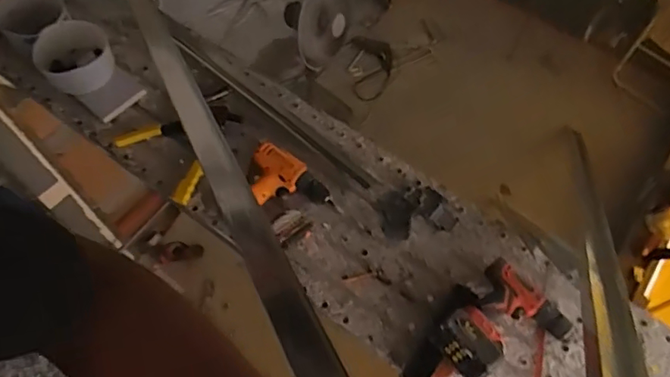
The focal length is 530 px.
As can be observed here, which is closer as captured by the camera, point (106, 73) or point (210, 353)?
point (210, 353)

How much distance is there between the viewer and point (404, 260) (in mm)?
1084

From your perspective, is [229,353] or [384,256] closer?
[229,353]

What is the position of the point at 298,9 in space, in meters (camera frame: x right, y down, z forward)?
(-0.157, -0.782, 2.291)

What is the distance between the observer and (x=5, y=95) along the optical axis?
5.396 feet

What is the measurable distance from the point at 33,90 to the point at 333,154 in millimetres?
736

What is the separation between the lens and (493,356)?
0.881m

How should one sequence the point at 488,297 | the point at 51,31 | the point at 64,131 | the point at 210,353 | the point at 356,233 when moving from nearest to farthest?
1. the point at 210,353
2. the point at 488,297
3. the point at 356,233
4. the point at 51,31
5. the point at 64,131

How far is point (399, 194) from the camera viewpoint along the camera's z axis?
1137mm

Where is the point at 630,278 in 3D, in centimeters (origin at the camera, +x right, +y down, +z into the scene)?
(144.2, 43.7, 255.8)

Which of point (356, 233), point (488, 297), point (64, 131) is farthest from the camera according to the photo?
point (64, 131)

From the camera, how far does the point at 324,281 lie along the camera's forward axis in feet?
3.452

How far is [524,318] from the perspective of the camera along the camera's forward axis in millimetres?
1024

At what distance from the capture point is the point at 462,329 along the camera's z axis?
0.907m

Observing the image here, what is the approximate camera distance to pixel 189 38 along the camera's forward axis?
1380mm

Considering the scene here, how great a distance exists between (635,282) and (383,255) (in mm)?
2020

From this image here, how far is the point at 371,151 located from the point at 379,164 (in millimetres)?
44

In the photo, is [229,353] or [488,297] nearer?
[229,353]

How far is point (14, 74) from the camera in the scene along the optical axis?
4.287 ft

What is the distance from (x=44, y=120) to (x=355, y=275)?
129.2 centimetres

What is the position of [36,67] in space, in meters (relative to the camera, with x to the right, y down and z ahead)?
(-0.697, -0.282, 1.227)

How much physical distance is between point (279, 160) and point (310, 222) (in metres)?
0.154

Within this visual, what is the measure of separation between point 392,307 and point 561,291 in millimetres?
344
